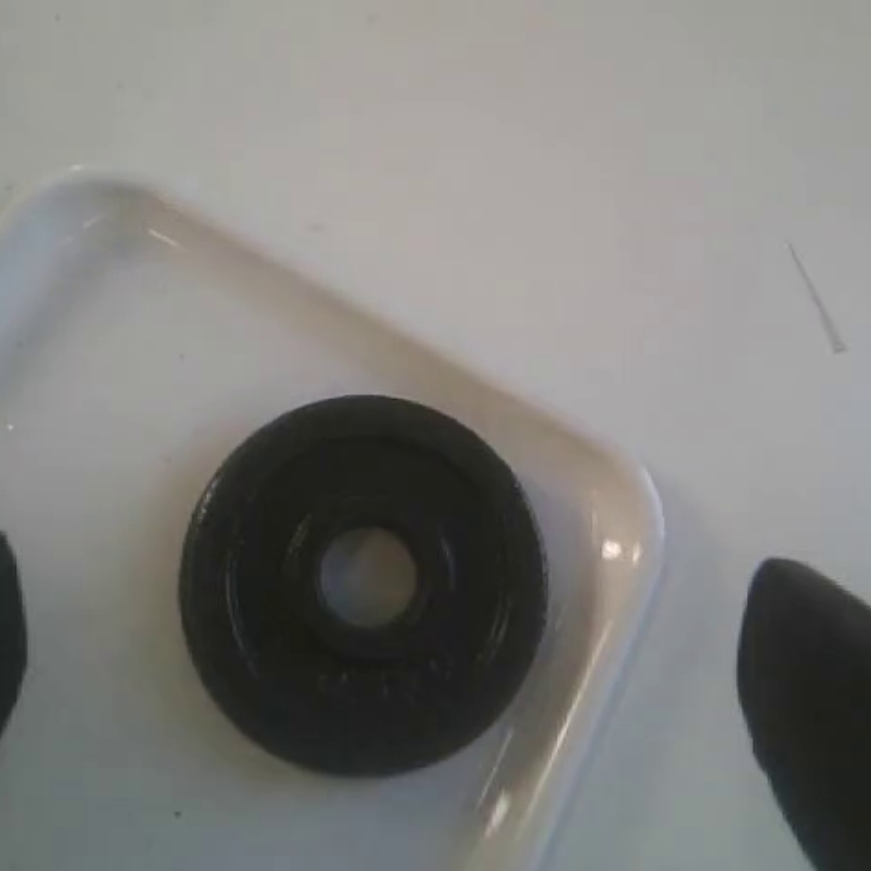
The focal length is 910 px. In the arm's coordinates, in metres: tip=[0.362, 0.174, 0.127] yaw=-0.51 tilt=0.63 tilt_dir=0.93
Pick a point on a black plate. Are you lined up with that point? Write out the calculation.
Black plate: at (362, 582)
Where the gripper would land if lowered vertically: (353, 651)
Error right in the picture ~ 0.003 m
Error up in the picture ~ 0.017 m
Picture right, in the arm's axes = (cos(yaw), sin(yaw)) = (cos(-0.51), sin(-0.51)) = (0.873, -0.488)
Picture up, in the arm's axes = (-sin(yaw), cos(yaw)) = (0.488, 0.873)
Move = error right * picture right + error up * picture up = 0.003 * (0.873, -0.488) + 0.017 * (0.488, 0.873) = (0.011, 0.013) m
New position = tip + move = (0.362, 0.174) + (0.011, 0.013) = (0.373, 0.187) m
Length of the move = sqrt(0.011**2 + 0.013**2) = 0.017 m
Lined up (within 0.02 m)? 0.017 < 0.02, so yes
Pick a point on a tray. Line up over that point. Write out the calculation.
Tray: at (96, 369)
Where the gripper would land if lowered vertically: (353, 651)
Error right in the picture ~ -0.071 m
Error up in the picture ~ 0.073 m
Picture right, in the arm's axes = (cos(yaw), sin(yaw)) = (cos(-0.51), sin(-0.51)) = (0.873, -0.488)
Picture up, in the arm's axes = (-sin(yaw), cos(yaw)) = (0.488, 0.873)
Move = error right * picture right + error up * picture up = -0.071 * (0.873, -0.488) + 0.073 * (0.488, 0.873) = (-0.026, 0.098) m
New position = tip + move = (0.362, 0.174) + (-0.026, 0.098) = (0.336, 0.272) m
Length of the move = sqrt((-0.026)**2 + 0.098**2) = 0.101 m
Lined up before the move (within 0.02 m)? 0.101 >= 0.02, so no
